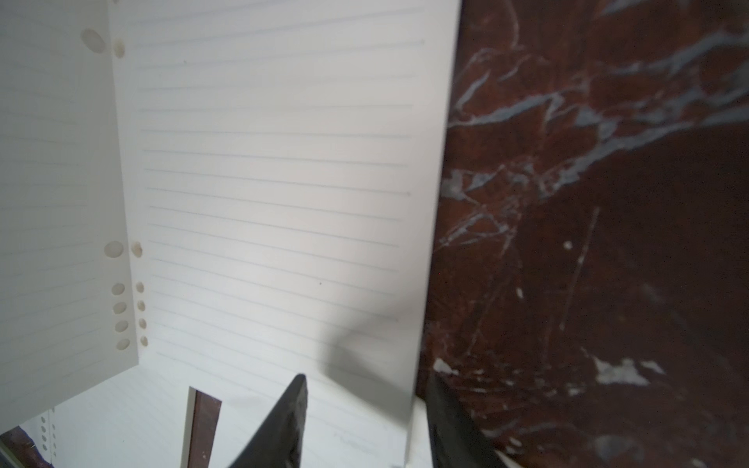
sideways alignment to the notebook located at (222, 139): Left: 57mm
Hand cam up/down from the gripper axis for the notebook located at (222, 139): Up
